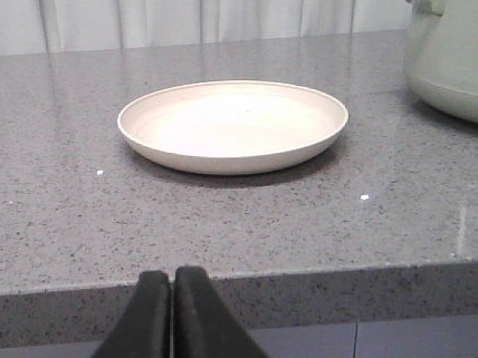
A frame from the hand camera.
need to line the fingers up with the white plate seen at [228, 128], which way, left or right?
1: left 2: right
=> 2
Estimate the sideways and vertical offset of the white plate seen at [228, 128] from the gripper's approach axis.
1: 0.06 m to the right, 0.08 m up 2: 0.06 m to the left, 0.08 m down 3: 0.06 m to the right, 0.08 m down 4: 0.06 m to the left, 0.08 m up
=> 3
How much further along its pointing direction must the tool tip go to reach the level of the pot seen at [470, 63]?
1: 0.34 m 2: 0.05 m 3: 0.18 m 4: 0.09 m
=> 1
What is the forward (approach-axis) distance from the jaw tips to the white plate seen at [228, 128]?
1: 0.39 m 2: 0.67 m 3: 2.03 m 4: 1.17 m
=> 1
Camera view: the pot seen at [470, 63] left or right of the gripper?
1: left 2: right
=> 2
